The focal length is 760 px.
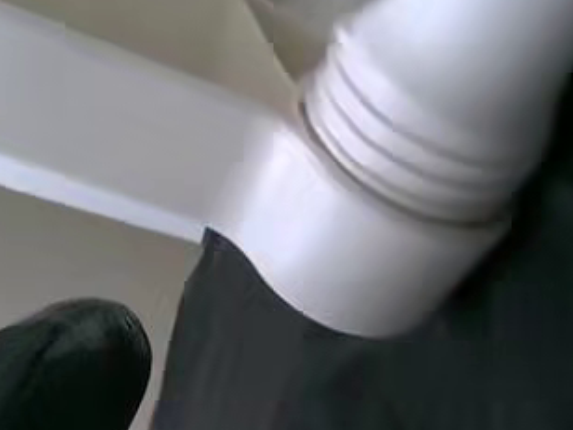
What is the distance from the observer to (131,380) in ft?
0.315

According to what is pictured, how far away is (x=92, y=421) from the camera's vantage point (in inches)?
3.32

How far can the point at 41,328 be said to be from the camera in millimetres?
82

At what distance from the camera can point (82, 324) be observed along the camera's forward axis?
0.284ft

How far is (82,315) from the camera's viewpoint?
0.291 ft
